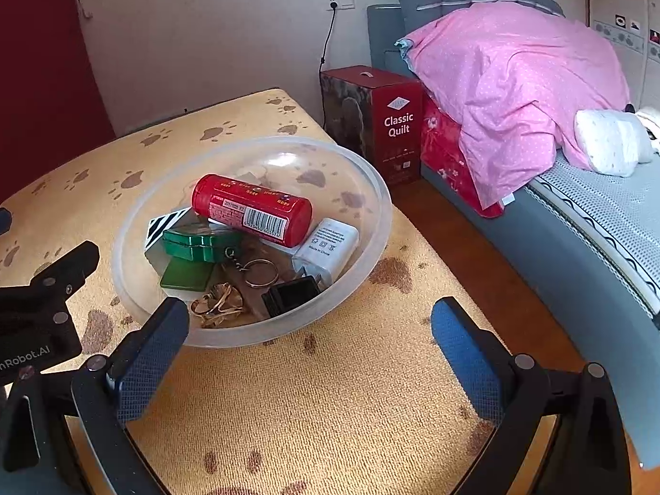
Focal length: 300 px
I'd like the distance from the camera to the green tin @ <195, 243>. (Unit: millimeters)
About 189mm

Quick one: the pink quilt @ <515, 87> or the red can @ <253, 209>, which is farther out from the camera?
The pink quilt

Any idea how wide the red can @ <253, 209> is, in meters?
About 0.032m

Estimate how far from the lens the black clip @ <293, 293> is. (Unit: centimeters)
About 16.4cm

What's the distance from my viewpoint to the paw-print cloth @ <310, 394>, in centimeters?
About 14.1cm

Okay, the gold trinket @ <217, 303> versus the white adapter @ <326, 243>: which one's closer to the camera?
The gold trinket

